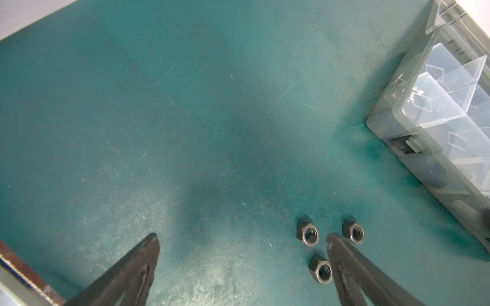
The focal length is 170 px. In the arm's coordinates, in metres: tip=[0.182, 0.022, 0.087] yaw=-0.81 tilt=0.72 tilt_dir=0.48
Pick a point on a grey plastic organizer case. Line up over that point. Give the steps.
Grey plastic organizer case: at (384, 124)
Spot straight below the gripper: (221, 221)
Error right in the picture ≈ 0.202 m
Error up in the picture ≈ 0.103 m
Picture right, in the arm's axes = (cos(yaw), sin(yaw)) = (cos(-0.81), sin(-0.81)) = (0.689, -0.724)
Picture up, in the arm's axes = (-sin(yaw), cos(yaw)) = (0.724, 0.689)
Move = error right × picture right + error up × picture up = 0.202 × (0.689, -0.724) + 0.103 × (0.724, 0.689) = (0.214, -0.075) m
New position = tip + move = (0.182, 0.022) + (0.214, -0.075) = (0.396, -0.053) m
Length of the move = √(0.214² + (-0.075)²) = 0.227 m
Lined up before the move (within 0.02 m)? 0.227 ≥ 0.02, so no
